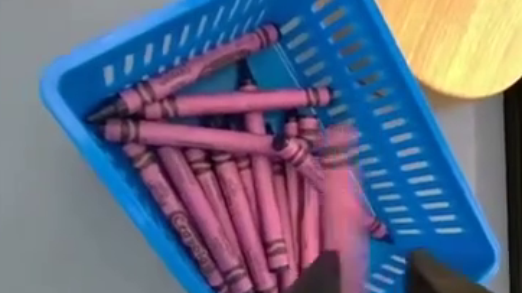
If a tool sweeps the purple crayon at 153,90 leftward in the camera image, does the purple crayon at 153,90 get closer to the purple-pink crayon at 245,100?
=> No
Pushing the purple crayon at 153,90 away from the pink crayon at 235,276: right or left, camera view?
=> Left
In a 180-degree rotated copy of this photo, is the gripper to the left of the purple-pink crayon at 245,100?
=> Yes
